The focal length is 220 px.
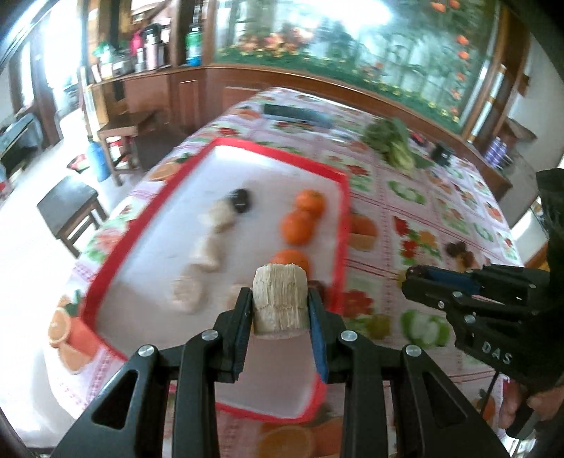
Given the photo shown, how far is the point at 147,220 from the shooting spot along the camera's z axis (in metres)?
0.194

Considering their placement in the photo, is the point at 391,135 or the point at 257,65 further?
the point at 257,65

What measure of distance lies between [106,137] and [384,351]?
5.136 ft

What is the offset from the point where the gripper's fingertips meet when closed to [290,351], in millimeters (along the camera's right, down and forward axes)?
(9, 56, 27)

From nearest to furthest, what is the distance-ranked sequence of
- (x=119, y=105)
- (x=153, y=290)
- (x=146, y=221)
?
(x=153, y=290)
(x=146, y=221)
(x=119, y=105)

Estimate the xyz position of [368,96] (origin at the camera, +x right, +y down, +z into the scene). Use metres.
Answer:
(0.498, -0.799, 0.958)

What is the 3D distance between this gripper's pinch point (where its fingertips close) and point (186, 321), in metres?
0.087

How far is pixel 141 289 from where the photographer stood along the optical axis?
16.4 cm

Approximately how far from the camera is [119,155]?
119.6cm

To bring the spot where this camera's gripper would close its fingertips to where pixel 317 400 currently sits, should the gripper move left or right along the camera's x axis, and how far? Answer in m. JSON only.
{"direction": "right", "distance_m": 0.026}

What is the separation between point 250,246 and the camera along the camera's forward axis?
8.41 inches

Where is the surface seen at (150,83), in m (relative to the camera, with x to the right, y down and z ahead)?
(-0.802, -0.960, 0.907)

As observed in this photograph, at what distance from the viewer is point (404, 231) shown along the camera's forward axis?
0.893ft

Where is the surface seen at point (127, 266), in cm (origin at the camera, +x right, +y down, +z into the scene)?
(-14.8, 2.7, 17.2)

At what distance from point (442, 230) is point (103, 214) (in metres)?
1.029

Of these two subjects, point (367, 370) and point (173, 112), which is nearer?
point (367, 370)

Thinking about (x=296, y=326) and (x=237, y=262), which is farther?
(x=237, y=262)

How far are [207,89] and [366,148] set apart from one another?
120.9cm

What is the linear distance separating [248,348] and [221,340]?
0.307 ft

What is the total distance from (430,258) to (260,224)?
0.237 metres

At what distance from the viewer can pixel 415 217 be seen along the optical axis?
0.296m

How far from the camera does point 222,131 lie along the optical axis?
1.125 feet

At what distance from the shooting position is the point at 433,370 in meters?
0.049

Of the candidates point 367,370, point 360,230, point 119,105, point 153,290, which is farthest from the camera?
point 119,105

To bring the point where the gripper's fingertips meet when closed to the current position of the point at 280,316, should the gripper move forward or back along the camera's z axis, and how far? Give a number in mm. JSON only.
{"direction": "back", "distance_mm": 29}

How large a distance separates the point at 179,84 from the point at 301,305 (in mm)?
1445

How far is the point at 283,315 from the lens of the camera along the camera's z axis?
0.102 metres
